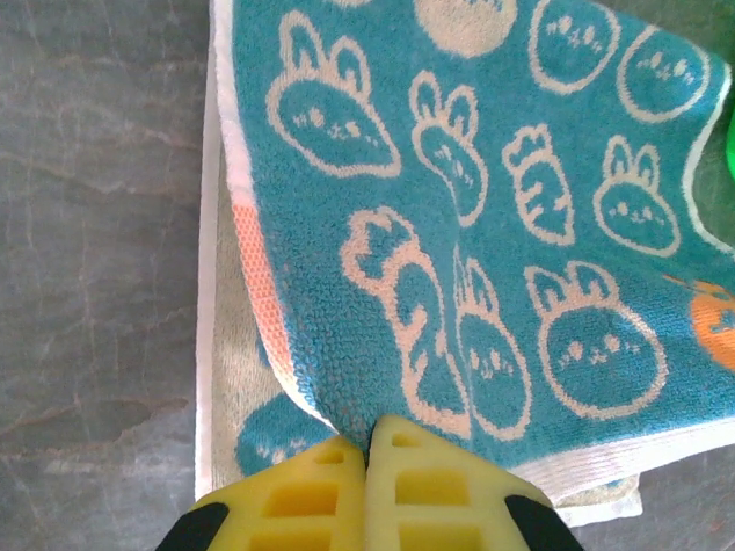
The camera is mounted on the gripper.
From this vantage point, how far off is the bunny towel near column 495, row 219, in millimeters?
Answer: 200
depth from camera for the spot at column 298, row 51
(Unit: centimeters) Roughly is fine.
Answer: 15
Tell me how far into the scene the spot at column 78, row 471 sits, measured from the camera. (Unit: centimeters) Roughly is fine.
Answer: 16
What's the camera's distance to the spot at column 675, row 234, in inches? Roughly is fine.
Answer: 9
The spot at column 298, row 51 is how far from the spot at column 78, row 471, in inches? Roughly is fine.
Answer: 7
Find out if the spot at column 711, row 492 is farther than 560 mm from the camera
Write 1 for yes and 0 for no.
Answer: 0
